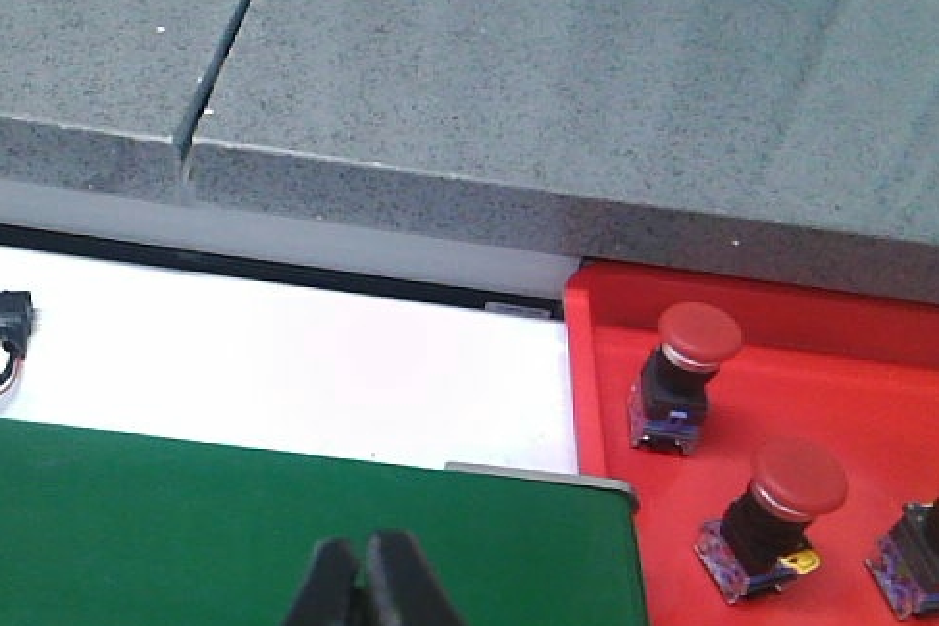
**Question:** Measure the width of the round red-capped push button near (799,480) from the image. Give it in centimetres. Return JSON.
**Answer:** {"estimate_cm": 3.6}

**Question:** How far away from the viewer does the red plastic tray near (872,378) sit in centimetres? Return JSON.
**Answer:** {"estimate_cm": 53.8}

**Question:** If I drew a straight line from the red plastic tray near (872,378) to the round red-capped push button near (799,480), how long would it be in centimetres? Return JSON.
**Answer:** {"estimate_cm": 19.4}

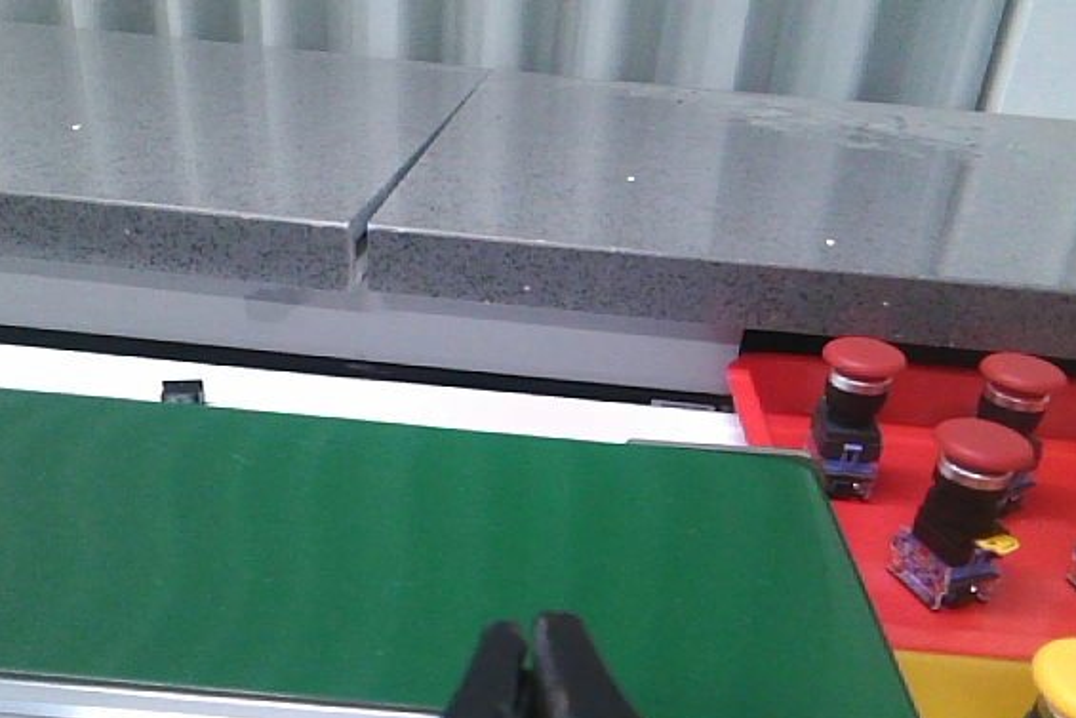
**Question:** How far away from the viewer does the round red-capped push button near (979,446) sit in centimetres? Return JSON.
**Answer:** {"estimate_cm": 37.5}

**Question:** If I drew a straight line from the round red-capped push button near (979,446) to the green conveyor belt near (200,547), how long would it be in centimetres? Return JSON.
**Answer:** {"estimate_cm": 29.5}

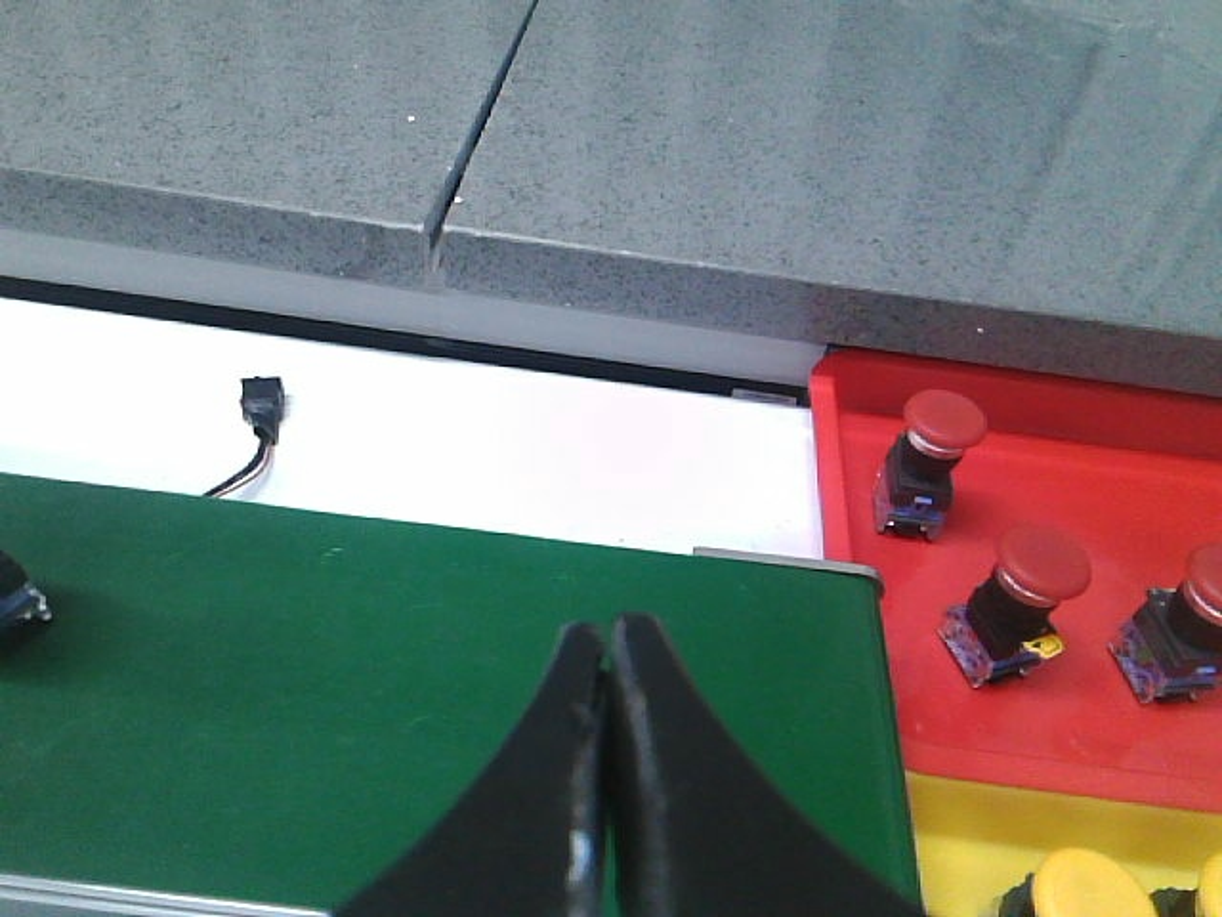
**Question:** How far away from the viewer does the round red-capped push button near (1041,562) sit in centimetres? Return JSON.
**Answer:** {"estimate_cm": 38.4}

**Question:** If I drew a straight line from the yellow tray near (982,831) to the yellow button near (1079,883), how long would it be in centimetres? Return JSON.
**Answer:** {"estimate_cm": 8.3}

